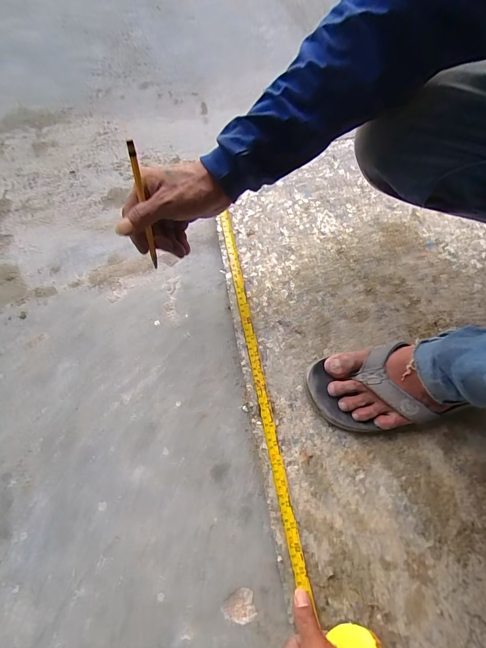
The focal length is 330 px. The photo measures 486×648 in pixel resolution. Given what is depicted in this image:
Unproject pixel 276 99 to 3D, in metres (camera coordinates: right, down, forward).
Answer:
(0.031, -0.208, 0.309)

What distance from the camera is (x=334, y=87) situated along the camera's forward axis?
0.948ft

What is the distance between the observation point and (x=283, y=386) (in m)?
0.480

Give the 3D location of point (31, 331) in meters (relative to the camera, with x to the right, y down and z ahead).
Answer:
(-0.331, 0.011, 0.523)

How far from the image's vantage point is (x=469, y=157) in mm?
317

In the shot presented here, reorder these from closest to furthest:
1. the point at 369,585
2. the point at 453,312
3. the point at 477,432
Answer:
1. the point at 369,585
2. the point at 477,432
3. the point at 453,312

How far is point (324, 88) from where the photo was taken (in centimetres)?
29.1

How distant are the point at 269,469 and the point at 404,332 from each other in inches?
11.06

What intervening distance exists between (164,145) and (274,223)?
0.874 ft

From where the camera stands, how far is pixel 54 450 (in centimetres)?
47.4

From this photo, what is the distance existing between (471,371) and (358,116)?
25.8cm

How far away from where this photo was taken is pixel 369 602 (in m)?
0.407

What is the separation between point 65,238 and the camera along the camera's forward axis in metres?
0.567

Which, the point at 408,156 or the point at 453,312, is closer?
the point at 408,156

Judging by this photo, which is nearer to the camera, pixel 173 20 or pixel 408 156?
pixel 408 156

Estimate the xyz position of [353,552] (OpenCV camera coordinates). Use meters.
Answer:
(0.140, 0.288, 0.420)

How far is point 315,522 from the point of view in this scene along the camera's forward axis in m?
0.430

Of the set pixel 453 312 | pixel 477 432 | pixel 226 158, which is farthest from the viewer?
pixel 453 312

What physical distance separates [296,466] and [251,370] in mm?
142

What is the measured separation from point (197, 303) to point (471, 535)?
48.6cm

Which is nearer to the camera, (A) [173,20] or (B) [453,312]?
(B) [453,312]

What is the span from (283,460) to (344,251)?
333mm

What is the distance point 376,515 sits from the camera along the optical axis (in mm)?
432
